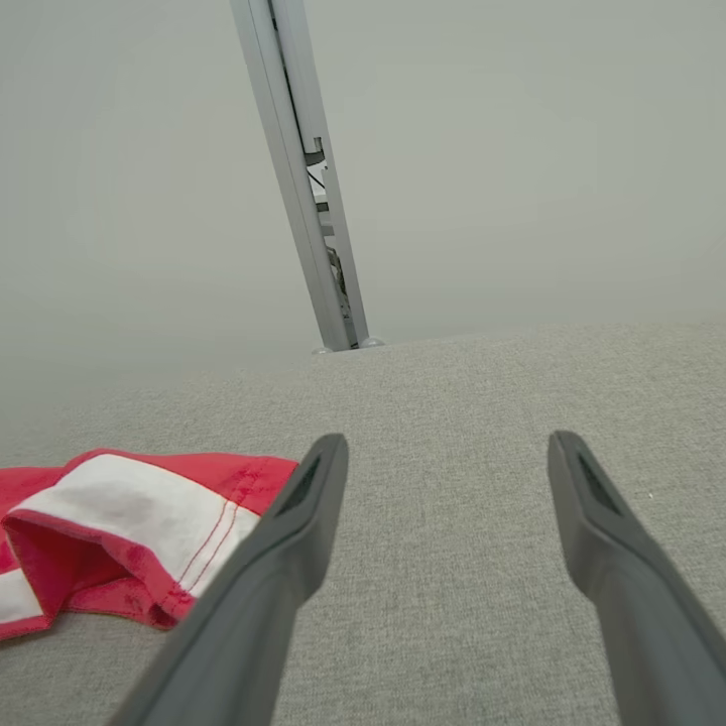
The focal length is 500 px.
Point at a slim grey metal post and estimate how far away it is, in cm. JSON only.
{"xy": [300, 171], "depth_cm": 59.5}
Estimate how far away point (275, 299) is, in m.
0.672
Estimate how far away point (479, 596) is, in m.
0.191
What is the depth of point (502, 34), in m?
0.532
